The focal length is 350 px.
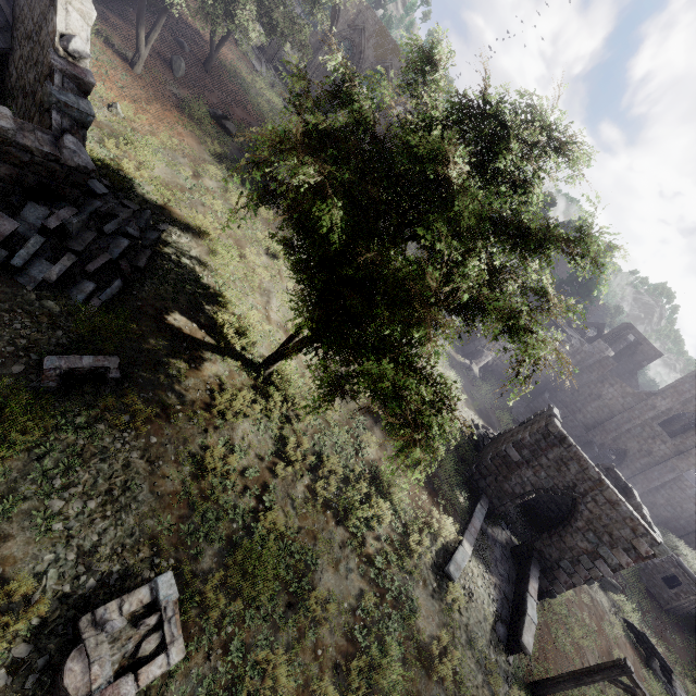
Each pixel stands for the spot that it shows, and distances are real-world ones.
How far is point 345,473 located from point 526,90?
10.9 meters

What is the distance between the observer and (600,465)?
18797 millimetres

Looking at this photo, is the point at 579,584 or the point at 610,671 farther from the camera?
the point at 579,584

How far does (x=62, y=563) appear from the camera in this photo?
5797 millimetres

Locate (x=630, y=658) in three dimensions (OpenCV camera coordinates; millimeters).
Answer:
(14597, 16059, 18000)

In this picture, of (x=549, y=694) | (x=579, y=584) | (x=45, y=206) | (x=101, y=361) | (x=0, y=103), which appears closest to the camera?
(x=101, y=361)

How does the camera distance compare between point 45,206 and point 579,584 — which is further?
point 579,584

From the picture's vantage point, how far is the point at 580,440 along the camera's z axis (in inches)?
1243

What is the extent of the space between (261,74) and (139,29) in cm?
1715

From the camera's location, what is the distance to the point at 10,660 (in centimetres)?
491

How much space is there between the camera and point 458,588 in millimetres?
11000

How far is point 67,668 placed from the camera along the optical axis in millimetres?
4918

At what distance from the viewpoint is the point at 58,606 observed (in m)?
5.50

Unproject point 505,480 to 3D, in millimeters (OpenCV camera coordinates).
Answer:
(7211, 6063, 15969)

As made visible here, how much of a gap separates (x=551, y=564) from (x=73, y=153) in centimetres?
2180

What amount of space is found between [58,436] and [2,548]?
1.94 meters

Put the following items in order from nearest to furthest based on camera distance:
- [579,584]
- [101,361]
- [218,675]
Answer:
[218,675]
[101,361]
[579,584]

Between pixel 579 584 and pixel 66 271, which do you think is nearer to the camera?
pixel 66 271

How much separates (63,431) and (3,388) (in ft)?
4.08

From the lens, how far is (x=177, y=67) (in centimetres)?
1830

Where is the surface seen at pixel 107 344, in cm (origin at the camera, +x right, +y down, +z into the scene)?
(-581, -9, 839)

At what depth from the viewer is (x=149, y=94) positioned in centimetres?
1587

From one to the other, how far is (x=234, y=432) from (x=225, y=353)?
2.54 metres
